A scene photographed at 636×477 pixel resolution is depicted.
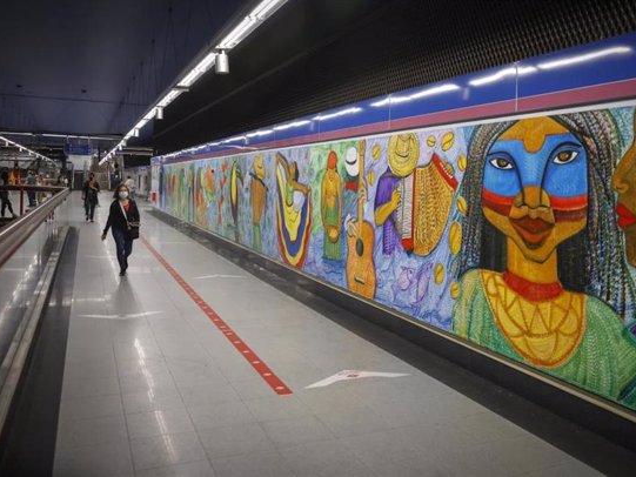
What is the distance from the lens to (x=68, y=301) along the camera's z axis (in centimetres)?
734

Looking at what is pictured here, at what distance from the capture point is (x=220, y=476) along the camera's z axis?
3079mm

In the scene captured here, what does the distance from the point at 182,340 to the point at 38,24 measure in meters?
7.56

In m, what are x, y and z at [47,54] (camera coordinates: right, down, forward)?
(-6.03, -4.11, 12.84)

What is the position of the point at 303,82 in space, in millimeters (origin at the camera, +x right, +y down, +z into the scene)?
(-210, -2371, 8545)

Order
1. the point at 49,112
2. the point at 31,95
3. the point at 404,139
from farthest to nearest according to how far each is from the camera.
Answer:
the point at 49,112 > the point at 31,95 > the point at 404,139

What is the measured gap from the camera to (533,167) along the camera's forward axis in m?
3.98

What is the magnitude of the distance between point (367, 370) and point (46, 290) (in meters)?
4.54

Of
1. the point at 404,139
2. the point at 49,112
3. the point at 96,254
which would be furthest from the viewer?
the point at 49,112

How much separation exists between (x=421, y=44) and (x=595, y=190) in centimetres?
282

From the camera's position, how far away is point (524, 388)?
413 centimetres

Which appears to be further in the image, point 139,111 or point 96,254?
point 139,111

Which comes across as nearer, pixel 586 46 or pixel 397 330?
pixel 586 46

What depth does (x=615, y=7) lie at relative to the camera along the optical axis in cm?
349

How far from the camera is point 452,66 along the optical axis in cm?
508

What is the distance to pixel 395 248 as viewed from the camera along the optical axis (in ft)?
19.3

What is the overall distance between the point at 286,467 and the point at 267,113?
780cm

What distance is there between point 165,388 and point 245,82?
798cm

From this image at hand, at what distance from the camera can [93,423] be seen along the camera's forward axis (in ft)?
12.3

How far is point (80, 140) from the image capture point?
4271 centimetres

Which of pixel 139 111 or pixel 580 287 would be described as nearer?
pixel 580 287

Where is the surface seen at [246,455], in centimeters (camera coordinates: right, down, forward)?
(-42, 128, 333)

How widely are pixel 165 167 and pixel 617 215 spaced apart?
1974cm
